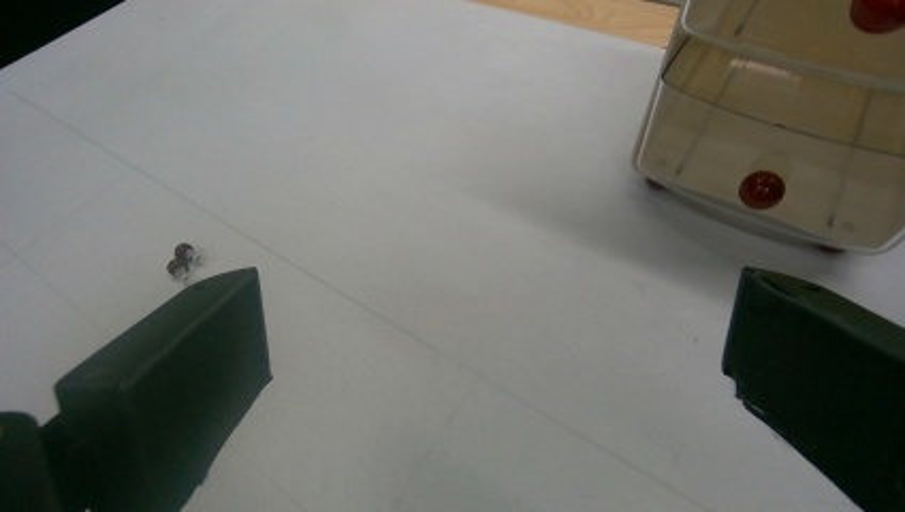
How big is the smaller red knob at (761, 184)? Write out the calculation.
Physical size ≈ 1.7 cm
Edges: (761, 171), (761, 208)
Size in pixels = 208 - 171 = 37 px
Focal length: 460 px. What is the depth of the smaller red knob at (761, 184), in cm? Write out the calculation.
Distance = focal length * physical size / size in pixels = 460 * 1.7 / 37 = 21.1 cm
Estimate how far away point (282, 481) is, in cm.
20.9
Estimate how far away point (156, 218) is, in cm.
30.8
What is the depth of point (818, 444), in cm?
7.4
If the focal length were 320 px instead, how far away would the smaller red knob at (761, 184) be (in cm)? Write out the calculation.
Distance = focal length * physical size / size in pixels = 320 * 1.7 / 37 = 14.7 cm
